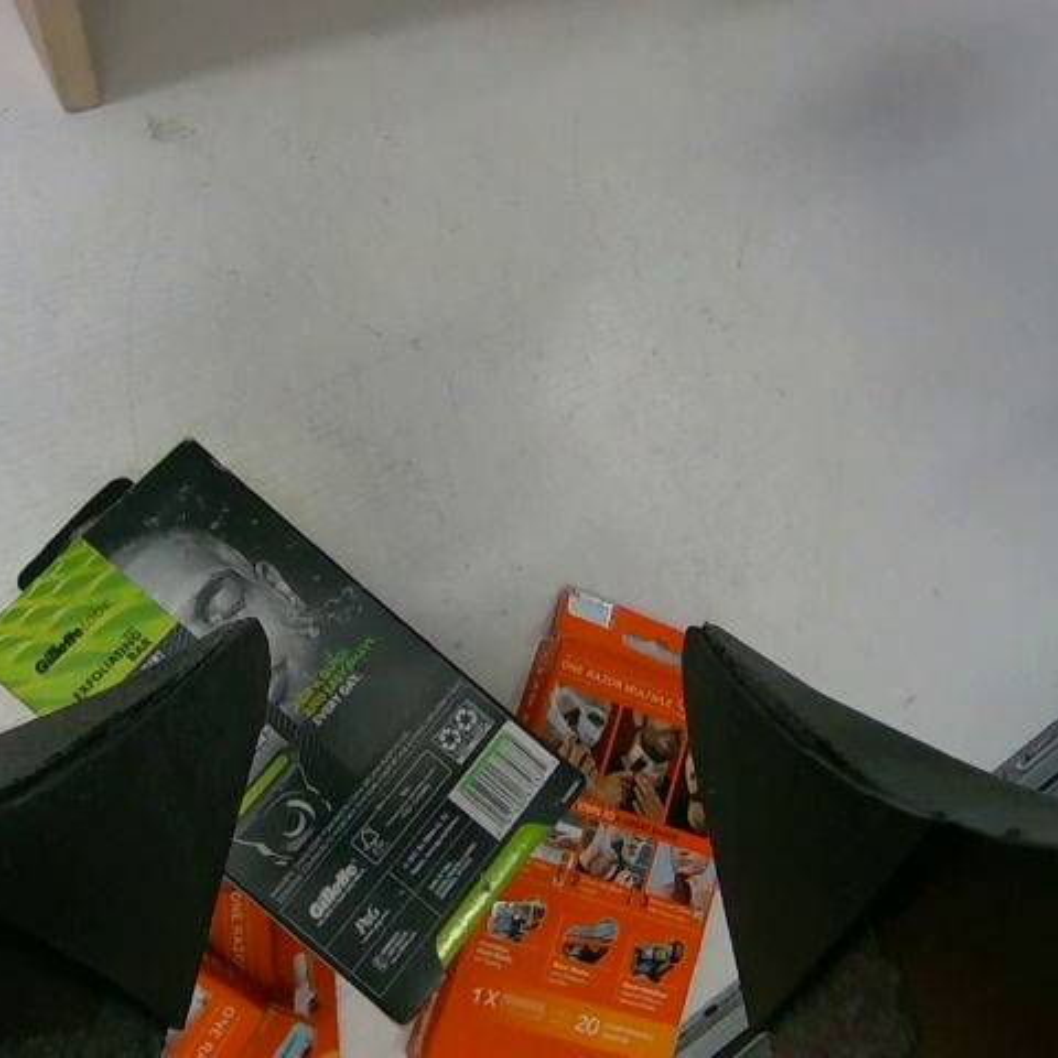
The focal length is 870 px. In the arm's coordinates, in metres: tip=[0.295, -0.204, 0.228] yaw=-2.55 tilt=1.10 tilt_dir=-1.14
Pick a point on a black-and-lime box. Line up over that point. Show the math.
Black-and-lime box: at (402, 799)
Spot straight below the gripper: (362, 667)
Gap right in the picture ~ 0.014 m
Gap up in the picture ~ -0.042 m
Picture right, in the arm's axes = (cos(yaw), sin(yaw)) = (cos(-2.55), sin(-2.55)) = (-0.830, -0.558)
Picture up, in the arm's axes = (-sin(yaw), cos(yaw)) = (0.558, -0.830)
Move = gap right * picture right + gap up * picture up = 0.014 * (-0.830, -0.558) + (-0.042) * (0.558, -0.830) = (-0.035, 0.027) m
Goal = tip + move = (0.295, -0.204) + (-0.035, 0.027) = (0.260, -0.177) m
Distance to move = sqrt((-0.035)**2 + 0.027**2) = 0.044 m
Lined up before moving (within 0.02 m)? 0.044 >= 0.02, so no
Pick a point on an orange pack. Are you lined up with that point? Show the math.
Orange pack: at (578, 968)
Spot straight below the gripper: (362, 667)
Gap right in the picture ~ 0.094 m
Gap up in the picture ~ -0.113 m
Picture right, in the arm's axes = (cos(yaw), sin(yaw)) = (cos(-2.55), sin(-2.55)) = (-0.830, -0.558)
Picture up, in the arm's axes = (-sin(yaw), cos(yaw)) = (0.558, -0.830)
Move = gap right * picture right + gap up * picture up = 0.094 * (-0.830, -0.558) + (-0.113) * (0.558, -0.830) = (-0.141, 0.041) m
Goal = tip + move = (0.295, -0.204) + (-0.141, 0.041) = (0.154, -0.163) m
Distance to move = sqrt((-0.141)**2 + 0.041**2) = 0.147 m
Lined up (within 0.02 m)? 0.147 >= 0.02, so no
